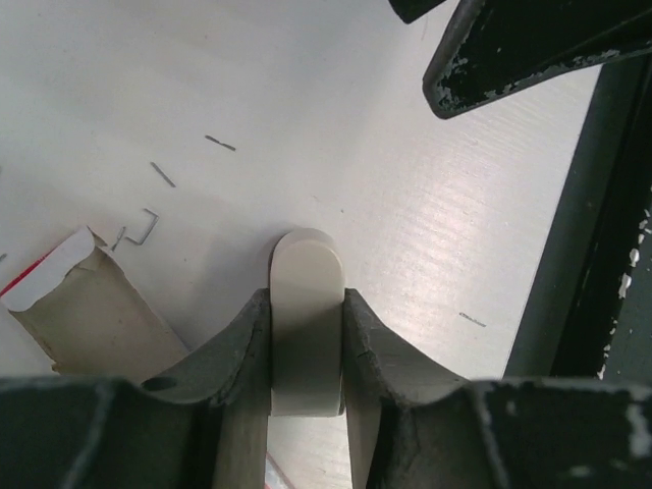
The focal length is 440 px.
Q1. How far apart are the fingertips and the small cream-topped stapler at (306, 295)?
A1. 1.6cm

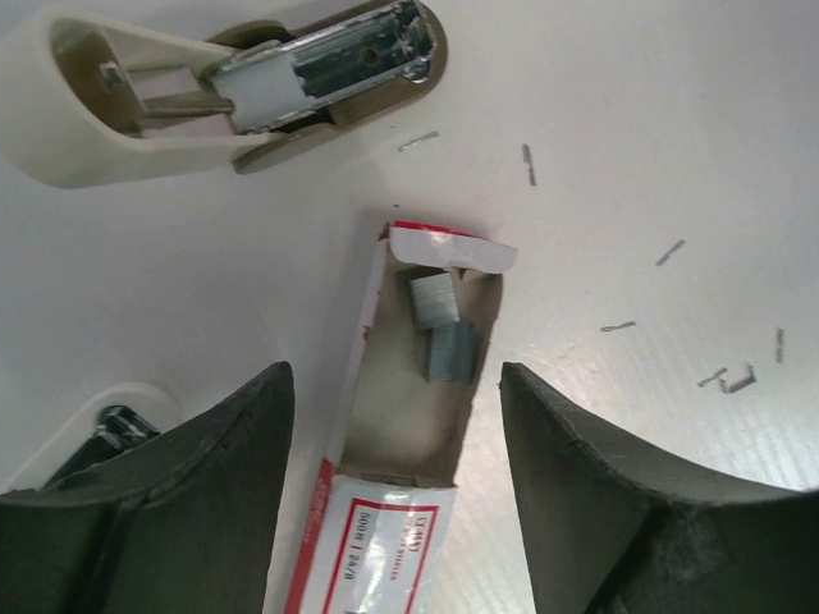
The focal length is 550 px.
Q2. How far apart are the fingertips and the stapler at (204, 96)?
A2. 8.2cm

